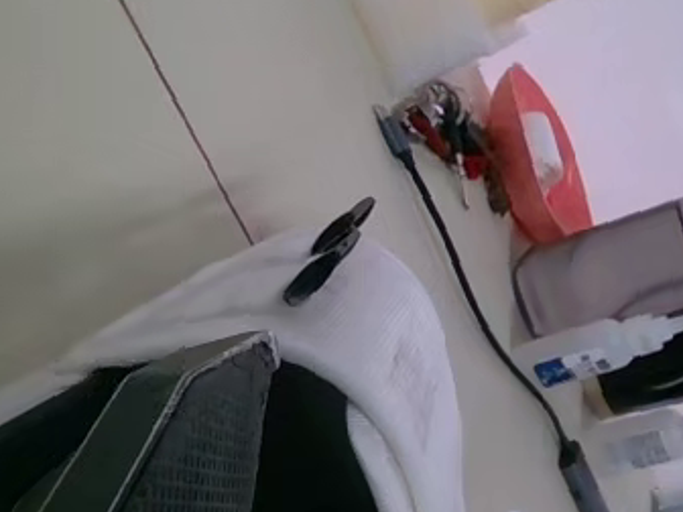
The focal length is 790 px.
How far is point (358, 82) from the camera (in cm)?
40.7
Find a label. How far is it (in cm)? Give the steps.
Position in the image: (582, 364)
Endpoints: (538, 375), (607, 359)
Size in pixels = √((607 - 538)² + (375 - 359)²) = 71 px
True size ≈ 4.6 cm
Depth = focal length · true size / size in pixels = 790 · 4.6 / 71 = 51.2 cm
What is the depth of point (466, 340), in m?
0.437
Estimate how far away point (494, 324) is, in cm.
48.8
